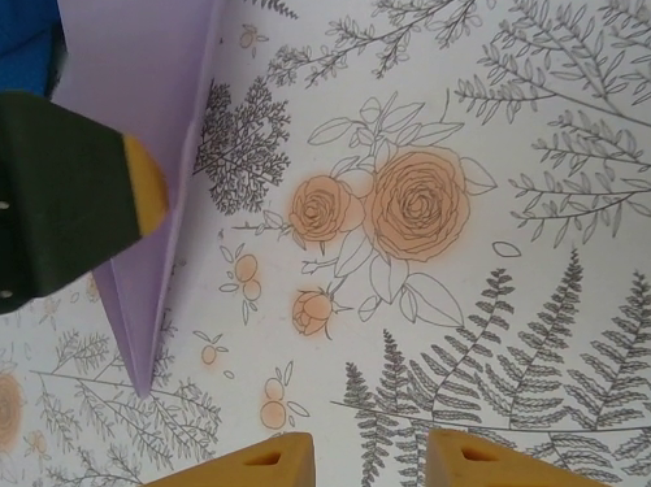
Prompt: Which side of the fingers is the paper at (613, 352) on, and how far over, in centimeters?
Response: 7 right

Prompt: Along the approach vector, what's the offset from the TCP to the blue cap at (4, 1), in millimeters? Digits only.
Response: 236

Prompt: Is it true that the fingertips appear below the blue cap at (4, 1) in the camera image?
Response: yes

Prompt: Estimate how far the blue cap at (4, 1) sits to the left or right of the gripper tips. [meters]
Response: 0.19 left

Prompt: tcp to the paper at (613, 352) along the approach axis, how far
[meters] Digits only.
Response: 0.05

